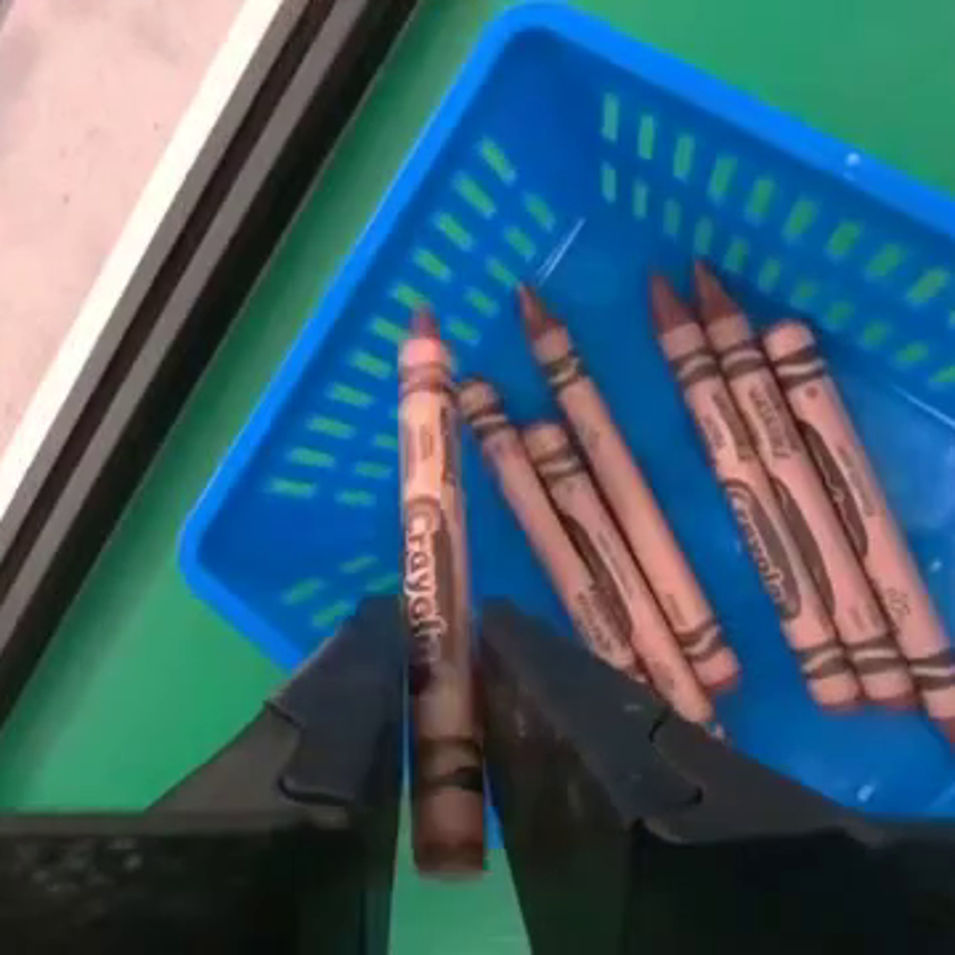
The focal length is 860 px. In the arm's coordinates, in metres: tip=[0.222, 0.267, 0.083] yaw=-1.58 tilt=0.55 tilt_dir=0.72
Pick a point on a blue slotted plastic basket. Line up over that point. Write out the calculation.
Blue slotted plastic basket: pixel (335, 505)
Spot straight below the gripper: (442, 635)
Error right in the picture ≈ -0.041 m
Error up in the picture ≈ 0.019 m
Picture right, in the arm's axes = (cos(yaw), sin(yaw)) = (cos(-1.58), sin(-1.58)) = (-0.009, -1.000)
Picture up, in the arm's axes = (-sin(yaw), cos(yaw)) = (1.000, -0.009)
Move = error right × picture right + error up × picture up = -0.041 × (-0.009, -1.000) + 0.019 × (1.000, -0.009) = (0.019, 0.041) m
Target = tip + move = (0.222, 0.267) + (0.019, 0.041) = (0.241, 0.308) m
Distance to move = √(0.019² + 0.041²) = 0.045 m
Lined up to begin with (within 0.02 m)? 0.045 ≥ 0.02, so no
